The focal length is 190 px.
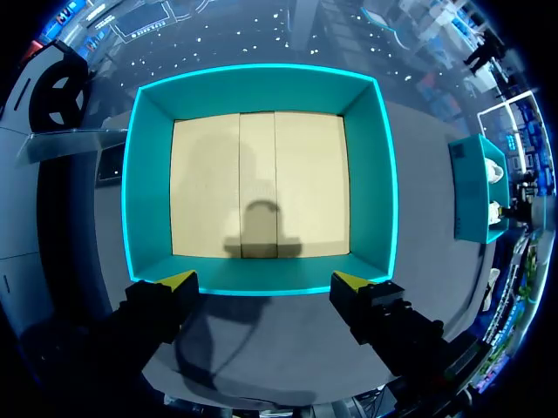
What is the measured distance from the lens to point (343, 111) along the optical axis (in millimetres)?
315

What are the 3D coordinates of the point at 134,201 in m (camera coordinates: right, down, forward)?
(-0.204, -0.010, 0.217)

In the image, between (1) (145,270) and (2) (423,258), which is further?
(2) (423,258)

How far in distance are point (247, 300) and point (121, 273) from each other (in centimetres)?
32.8

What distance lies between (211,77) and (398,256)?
0.51 m

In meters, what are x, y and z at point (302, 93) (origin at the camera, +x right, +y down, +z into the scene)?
(0.049, -0.193, 0.264)

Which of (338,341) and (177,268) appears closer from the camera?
(177,268)

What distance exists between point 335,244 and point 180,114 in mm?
400

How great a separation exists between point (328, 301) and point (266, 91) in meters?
0.42

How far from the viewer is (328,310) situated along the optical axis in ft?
1.13

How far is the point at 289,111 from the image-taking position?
1.079ft

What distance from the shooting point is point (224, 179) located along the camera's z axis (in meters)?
0.33

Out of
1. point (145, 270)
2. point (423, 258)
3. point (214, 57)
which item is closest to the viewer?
point (145, 270)

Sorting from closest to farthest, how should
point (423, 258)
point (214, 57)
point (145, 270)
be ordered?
point (145, 270)
point (214, 57)
point (423, 258)

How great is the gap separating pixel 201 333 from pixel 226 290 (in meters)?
0.27

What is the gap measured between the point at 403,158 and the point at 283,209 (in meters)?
0.31

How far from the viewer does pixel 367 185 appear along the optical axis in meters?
0.27

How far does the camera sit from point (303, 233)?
0.34m

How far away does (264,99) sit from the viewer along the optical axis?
11.22 inches

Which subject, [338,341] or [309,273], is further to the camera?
[338,341]

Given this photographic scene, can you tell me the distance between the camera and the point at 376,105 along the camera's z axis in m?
0.21

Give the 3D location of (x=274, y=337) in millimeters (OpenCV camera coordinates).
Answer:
(3, 290, 341)

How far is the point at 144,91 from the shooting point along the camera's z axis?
19.4 centimetres
